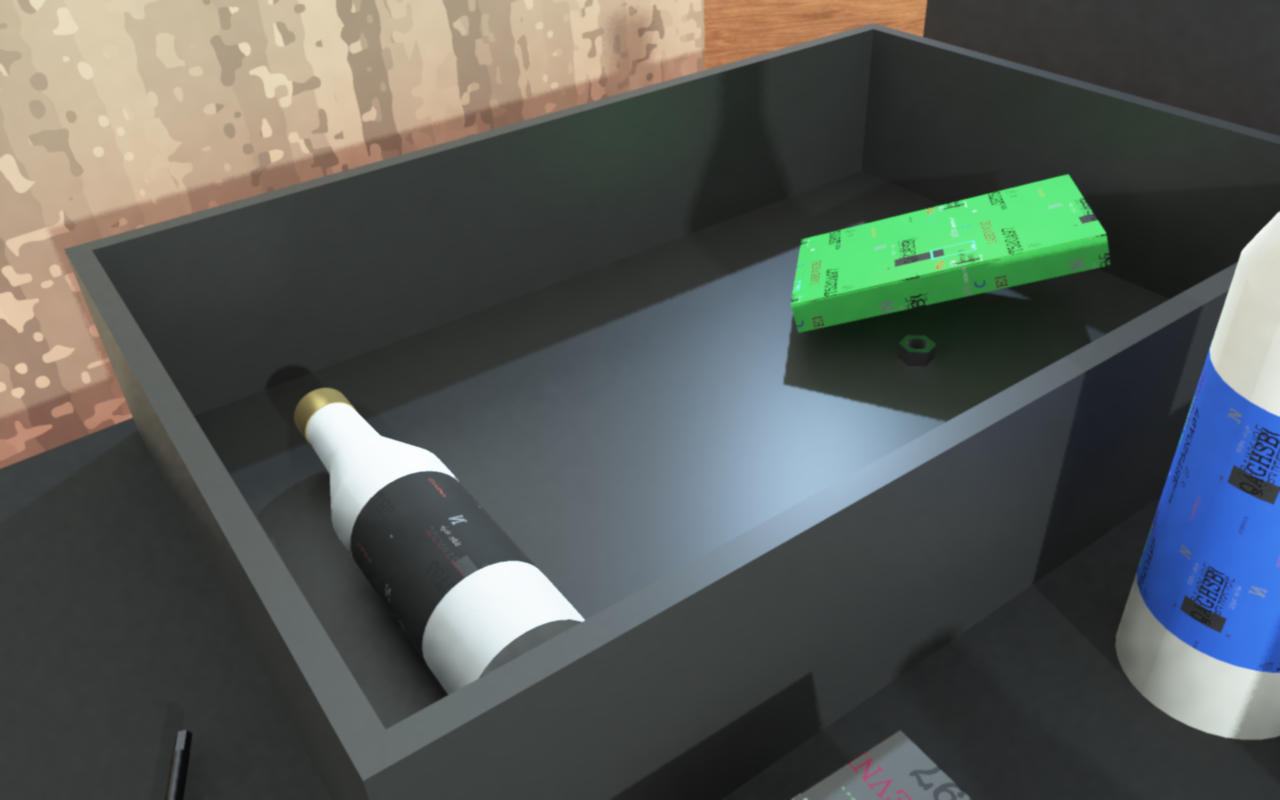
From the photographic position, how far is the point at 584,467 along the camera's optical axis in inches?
22.14

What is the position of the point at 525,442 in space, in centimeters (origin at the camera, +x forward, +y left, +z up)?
(58.3, 6.5, -2.4)

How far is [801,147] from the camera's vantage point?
816 mm

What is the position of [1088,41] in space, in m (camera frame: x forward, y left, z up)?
(0.831, -0.362, 0.289)

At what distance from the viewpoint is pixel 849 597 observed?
15.10 inches

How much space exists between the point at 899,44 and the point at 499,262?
35.5 centimetres

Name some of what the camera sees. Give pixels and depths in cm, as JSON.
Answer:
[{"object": "bottle", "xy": [430, 548], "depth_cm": 43.0}]

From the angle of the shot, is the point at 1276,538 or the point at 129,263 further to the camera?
the point at 129,263

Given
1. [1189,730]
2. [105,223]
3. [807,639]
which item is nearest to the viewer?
[807,639]

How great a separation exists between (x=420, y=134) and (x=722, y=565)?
0.64 meters

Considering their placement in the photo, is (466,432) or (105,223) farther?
(105,223)

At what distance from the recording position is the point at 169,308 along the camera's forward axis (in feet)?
1.90

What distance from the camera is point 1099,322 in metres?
0.66

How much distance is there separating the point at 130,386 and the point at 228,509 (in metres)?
0.18

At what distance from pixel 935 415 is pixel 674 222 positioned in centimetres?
27.4

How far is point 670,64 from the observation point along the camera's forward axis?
1.00m

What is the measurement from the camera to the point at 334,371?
2.139 ft

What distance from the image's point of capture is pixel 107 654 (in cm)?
47.2
